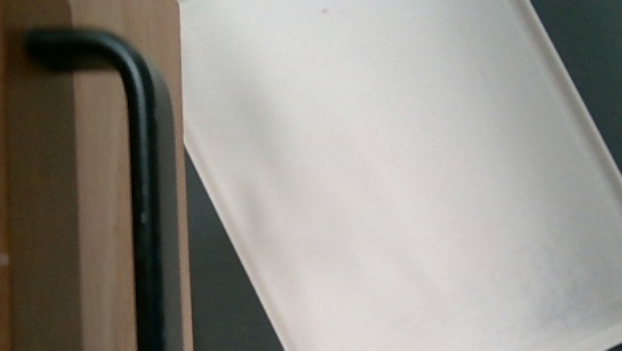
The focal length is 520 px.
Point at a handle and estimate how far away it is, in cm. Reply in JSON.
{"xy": [61, 50], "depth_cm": 12.7}
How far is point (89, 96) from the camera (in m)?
0.16
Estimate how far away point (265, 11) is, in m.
0.38
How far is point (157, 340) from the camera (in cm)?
11.7
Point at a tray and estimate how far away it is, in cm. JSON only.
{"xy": [444, 243], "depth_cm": 37.2}
